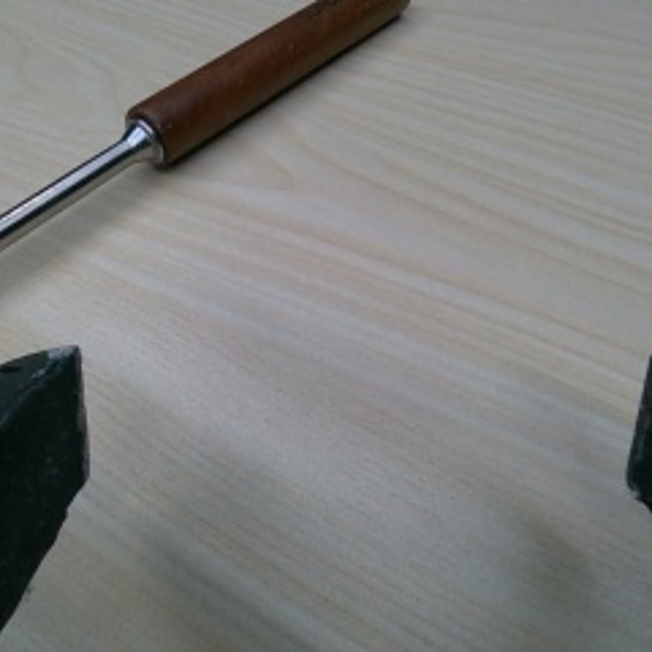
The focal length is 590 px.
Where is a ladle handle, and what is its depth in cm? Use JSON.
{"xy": [191, 110], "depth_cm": 16.7}
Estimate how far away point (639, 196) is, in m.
0.163
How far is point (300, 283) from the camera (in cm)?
14.6
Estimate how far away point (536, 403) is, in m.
0.126
